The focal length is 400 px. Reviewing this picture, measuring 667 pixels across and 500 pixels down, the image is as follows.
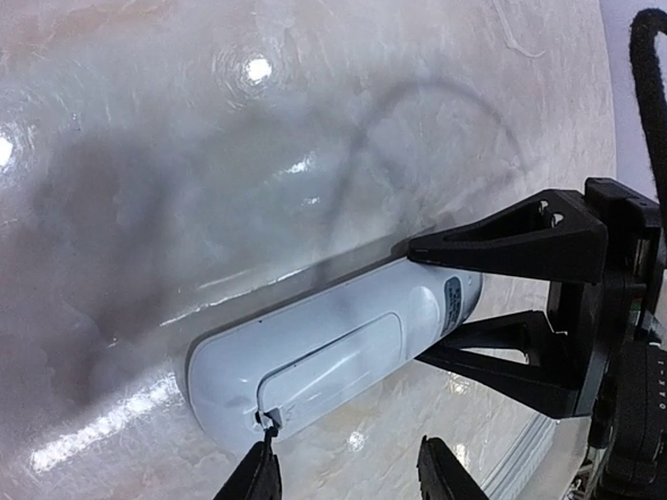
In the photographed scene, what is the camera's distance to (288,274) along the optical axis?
0.140 metres

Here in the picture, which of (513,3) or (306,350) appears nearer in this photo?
(306,350)

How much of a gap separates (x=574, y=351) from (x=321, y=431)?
0.393ft

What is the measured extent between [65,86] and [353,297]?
11.6 cm

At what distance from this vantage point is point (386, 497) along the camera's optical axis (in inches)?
8.15

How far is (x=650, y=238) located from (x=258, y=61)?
15.2 cm

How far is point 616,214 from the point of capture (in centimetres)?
13.0

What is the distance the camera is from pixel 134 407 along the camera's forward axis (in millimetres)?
108

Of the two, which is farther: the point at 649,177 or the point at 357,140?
the point at 649,177

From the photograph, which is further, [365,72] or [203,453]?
[365,72]

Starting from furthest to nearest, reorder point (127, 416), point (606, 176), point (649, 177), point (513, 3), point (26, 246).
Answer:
1. point (649, 177)
2. point (606, 176)
3. point (513, 3)
4. point (127, 416)
5. point (26, 246)

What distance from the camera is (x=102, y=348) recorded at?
0.100 m

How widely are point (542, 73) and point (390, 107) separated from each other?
7.45 inches

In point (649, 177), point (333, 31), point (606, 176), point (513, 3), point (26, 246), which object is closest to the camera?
point (26, 246)

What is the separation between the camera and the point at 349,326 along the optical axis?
5.32 inches

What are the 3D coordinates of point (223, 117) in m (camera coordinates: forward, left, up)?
(0.115, 0.034, 0.040)

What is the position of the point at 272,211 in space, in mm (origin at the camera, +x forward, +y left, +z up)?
(132, 20, 13)

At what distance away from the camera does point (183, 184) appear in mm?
111

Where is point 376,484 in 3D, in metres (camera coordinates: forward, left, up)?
(0.197, -0.023, -0.131)

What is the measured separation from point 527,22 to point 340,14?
0.628ft

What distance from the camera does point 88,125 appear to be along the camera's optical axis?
90 millimetres

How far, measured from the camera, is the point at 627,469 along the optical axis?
0.065 metres

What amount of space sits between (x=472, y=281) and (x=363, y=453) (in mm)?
101
